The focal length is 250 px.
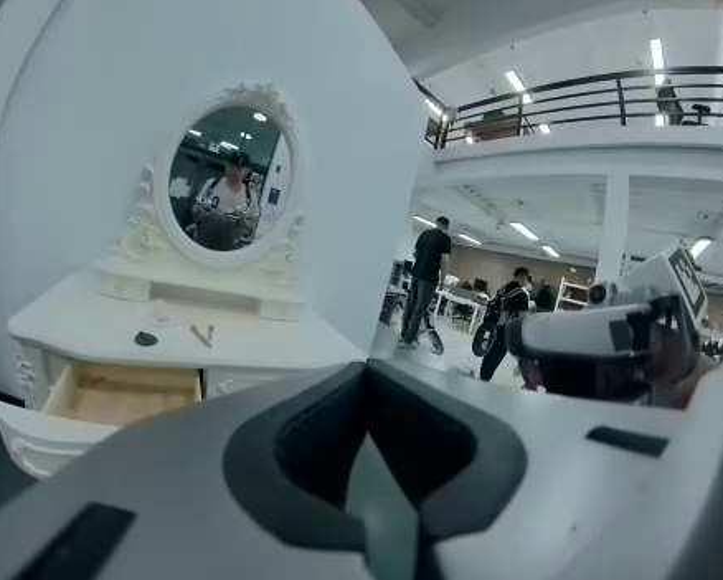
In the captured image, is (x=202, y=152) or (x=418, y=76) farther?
(x=418, y=76)

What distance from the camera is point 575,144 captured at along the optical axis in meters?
1.817

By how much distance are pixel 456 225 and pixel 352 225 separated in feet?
14.651

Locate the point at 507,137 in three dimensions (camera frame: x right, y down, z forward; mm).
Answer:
(1840, -1806, 2429)

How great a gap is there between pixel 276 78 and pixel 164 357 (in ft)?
3.421

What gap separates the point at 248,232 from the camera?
91.7cm

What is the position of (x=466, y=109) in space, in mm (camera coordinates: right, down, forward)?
(1687, -2766, 3073)

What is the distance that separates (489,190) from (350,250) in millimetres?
3551

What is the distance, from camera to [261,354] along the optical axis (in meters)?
0.663

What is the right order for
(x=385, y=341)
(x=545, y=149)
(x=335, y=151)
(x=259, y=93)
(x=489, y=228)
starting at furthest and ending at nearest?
1. (x=489, y=228)
2. (x=385, y=341)
3. (x=545, y=149)
4. (x=335, y=151)
5. (x=259, y=93)

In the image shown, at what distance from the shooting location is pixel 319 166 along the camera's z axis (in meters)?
0.975

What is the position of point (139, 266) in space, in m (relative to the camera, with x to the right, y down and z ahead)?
(-0.737, -0.043, 0.669)

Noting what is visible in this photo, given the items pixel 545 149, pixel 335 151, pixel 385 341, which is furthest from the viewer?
pixel 385 341

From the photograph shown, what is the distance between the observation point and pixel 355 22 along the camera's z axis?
819 mm

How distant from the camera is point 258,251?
932 mm

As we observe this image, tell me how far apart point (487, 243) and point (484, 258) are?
1.222 ft

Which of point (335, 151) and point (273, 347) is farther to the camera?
point (335, 151)

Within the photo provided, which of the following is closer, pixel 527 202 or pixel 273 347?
pixel 273 347

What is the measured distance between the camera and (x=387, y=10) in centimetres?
282.0

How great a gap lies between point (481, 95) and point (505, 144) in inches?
103.79

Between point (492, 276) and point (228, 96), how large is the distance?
19.267ft

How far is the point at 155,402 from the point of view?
1.624 feet

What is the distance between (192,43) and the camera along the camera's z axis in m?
0.528
